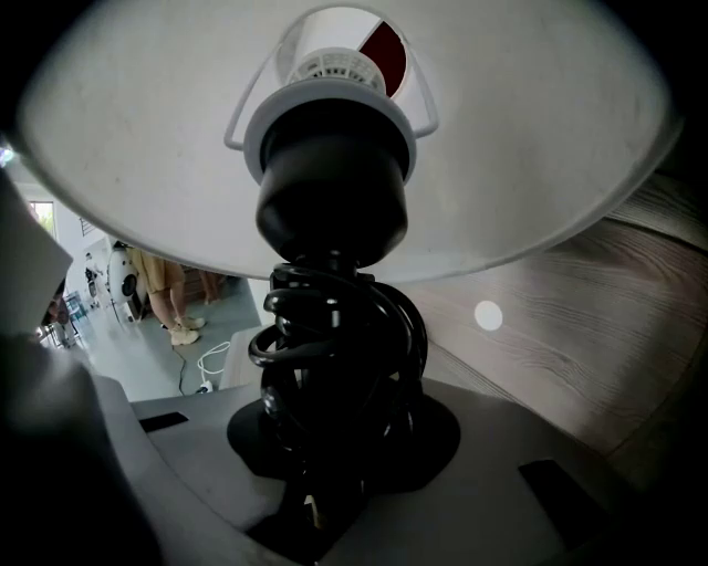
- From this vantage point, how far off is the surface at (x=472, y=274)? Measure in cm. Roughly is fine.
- The camera is 24 centimeters from the surface at (x=472, y=274).
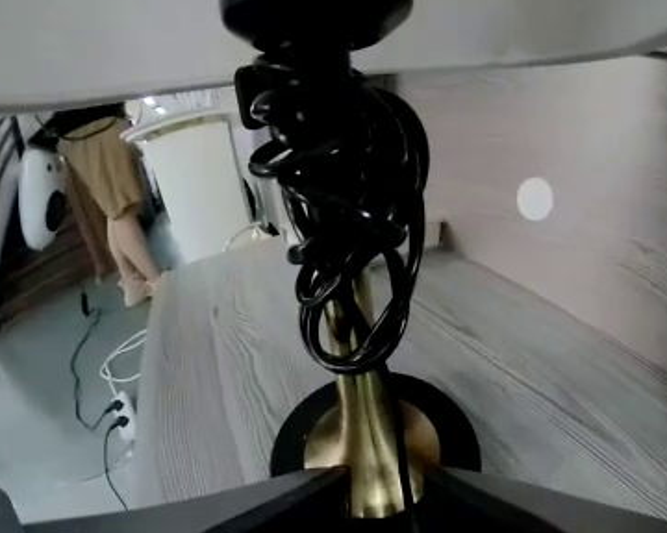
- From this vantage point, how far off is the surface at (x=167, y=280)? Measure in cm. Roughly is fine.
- The camera is 49 centimeters from the surface at (x=167, y=280).
